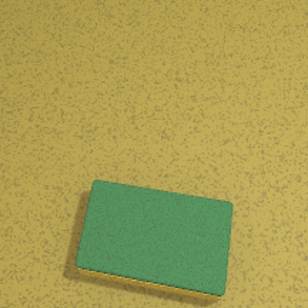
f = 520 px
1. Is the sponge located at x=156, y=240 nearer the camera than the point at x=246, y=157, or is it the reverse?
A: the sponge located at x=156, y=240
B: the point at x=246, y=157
A
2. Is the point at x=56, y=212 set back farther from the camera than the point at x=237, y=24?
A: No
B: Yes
A
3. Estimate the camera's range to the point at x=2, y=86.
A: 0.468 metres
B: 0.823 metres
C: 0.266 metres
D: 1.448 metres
A
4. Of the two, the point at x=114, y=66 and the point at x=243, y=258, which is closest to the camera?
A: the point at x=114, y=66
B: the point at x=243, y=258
B
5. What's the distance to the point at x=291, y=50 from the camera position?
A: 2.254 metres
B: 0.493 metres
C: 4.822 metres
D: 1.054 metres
B
